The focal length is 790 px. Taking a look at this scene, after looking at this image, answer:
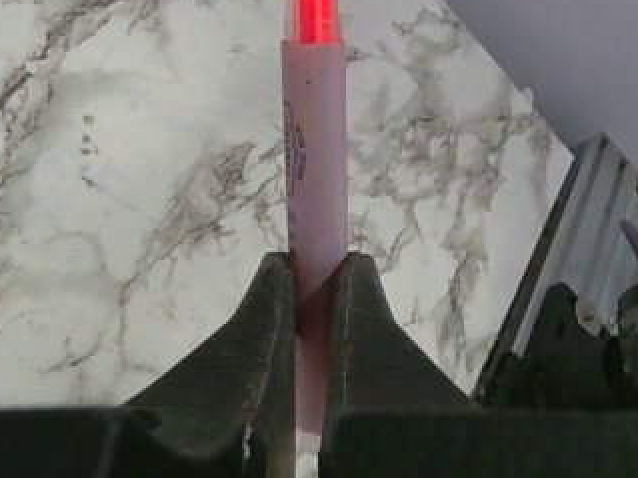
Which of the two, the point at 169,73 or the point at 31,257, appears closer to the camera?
the point at 31,257

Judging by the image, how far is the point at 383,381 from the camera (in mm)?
89

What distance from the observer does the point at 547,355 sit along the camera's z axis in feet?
1.792

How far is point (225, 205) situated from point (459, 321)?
18.3 centimetres

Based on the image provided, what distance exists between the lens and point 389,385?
8.7cm

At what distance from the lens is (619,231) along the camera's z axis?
698 mm

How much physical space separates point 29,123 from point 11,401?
13.3cm

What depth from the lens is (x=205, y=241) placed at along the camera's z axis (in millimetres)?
420

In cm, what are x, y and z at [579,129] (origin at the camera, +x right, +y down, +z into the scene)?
(25.2, -10.7, 74.2)

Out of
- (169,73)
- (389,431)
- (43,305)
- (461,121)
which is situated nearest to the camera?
(389,431)

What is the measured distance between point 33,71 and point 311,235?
0.304 metres

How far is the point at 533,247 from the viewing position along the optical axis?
60.7 cm

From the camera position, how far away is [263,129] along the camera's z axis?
47.8cm

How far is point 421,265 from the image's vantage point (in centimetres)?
51.8

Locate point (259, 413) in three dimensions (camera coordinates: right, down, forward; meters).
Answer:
(-0.006, 0.017, 0.080)

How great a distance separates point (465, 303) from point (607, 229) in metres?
0.229

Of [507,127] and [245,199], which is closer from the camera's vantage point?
[245,199]

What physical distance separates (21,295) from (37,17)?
153 mm

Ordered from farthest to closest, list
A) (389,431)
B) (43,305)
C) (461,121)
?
1. (461,121)
2. (43,305)
3. (389,431)

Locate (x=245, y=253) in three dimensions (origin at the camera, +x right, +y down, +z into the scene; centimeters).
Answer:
(-4.0, 0.7, 43.3)

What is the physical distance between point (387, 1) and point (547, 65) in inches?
7.39

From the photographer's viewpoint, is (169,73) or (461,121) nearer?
(169,73)

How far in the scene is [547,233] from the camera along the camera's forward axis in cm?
63.0
